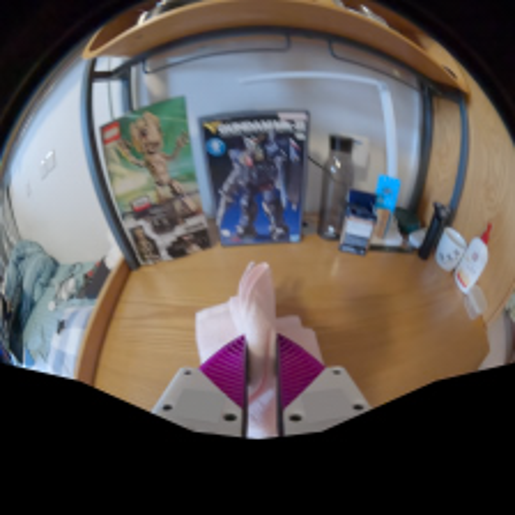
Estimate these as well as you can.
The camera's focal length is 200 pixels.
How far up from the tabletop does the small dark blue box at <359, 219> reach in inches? It's 5.4 inches tall.
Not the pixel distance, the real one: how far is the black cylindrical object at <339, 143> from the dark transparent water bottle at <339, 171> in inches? Around 2.4 inches.
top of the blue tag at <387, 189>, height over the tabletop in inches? Its top is 7.3 inches up.
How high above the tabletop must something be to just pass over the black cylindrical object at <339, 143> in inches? It reaches 10.0 inches.
